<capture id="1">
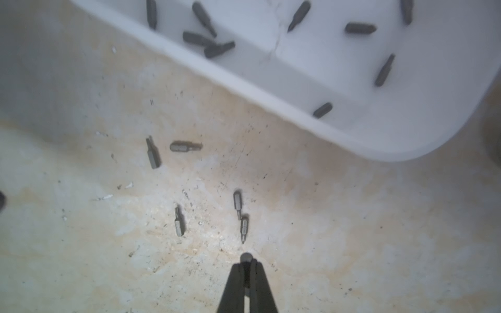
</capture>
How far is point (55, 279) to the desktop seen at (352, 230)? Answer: 28.7 centimetres
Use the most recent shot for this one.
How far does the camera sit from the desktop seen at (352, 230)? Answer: 17.3 centimetres
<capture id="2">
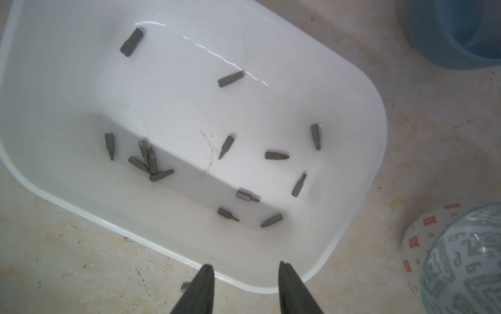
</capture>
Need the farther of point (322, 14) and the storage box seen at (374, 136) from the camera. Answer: Point (322, 14)
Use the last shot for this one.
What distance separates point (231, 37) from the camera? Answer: 14.1 centimetres
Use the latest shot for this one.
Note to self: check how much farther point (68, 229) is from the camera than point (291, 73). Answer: 4.4 centimetres
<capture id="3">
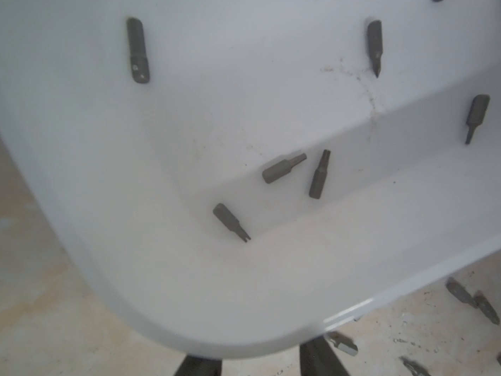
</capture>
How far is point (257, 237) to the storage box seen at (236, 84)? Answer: 7.6 centimetres
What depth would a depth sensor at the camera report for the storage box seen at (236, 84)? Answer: 12.0 centimetres
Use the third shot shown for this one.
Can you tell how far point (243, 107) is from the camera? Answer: 12.1 centimetres
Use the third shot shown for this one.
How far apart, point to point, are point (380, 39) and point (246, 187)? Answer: 9.8 centimetres
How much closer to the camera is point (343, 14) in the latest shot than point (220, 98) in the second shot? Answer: 5.2 centimetres
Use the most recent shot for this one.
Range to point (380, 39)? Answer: 12.2 centimetres
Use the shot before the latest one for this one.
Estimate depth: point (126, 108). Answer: 17.1 centimetres
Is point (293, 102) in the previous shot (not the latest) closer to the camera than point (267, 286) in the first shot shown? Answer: Nope
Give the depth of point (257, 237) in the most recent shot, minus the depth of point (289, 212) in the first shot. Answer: -3.8 centimetres
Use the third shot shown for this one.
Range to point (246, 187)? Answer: 12.7 centimetres
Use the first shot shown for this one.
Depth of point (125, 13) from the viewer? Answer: 13.6 centimetres
